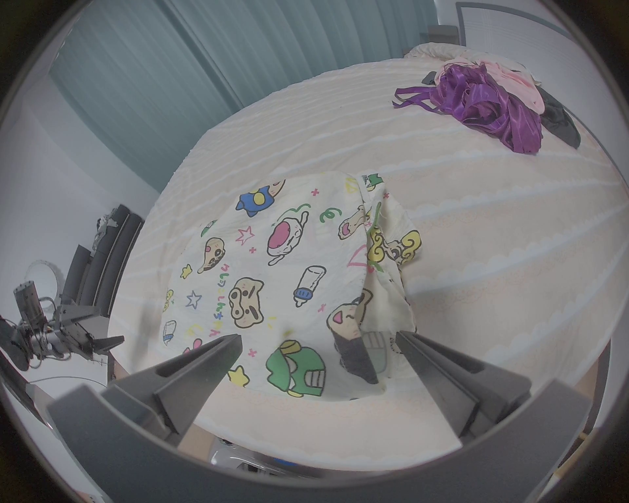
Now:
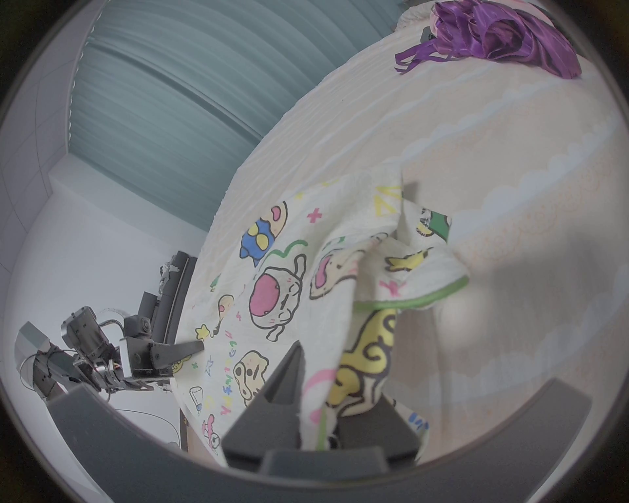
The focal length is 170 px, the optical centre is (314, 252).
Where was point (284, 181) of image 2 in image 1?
[276, 158]
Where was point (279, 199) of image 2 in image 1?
[273, 172]
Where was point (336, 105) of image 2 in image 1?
[334, 109]
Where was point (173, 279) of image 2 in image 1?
[109, 234]
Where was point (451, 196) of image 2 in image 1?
[400, 201]
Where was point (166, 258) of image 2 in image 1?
[105, 211]
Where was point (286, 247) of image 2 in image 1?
[298, 207]
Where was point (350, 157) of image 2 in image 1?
[341, 159]
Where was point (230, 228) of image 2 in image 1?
[203, 186]
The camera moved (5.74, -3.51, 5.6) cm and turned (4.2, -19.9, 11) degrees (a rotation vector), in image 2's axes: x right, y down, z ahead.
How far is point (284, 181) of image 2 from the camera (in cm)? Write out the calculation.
Same point in image 1: (276, 158)
Lens distortion: too large to triangulate
Depth ≈ 28.1 cm
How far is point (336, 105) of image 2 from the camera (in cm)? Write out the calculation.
Same point in image 1: (334, 109)
Lens distortion: too large to triangulate
Depth ≈ 29.3 cm
